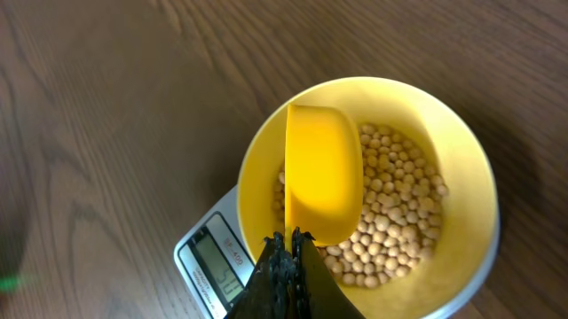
Range to the bowl? Use cm.
roughly 15.1 centimeters

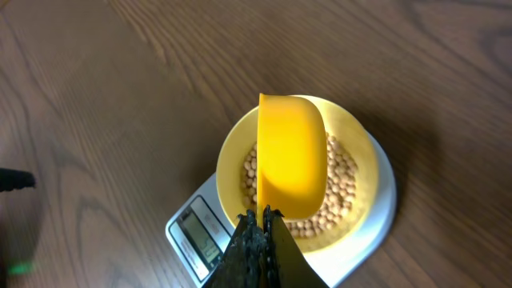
Range to the bowl? Use cm.
roughly 19.1 centimeters

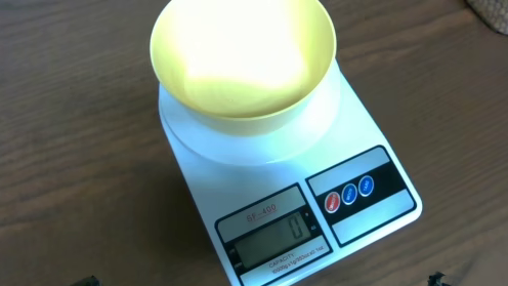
Range to the white scale? Use cm.
roughly 24.3 centimeters

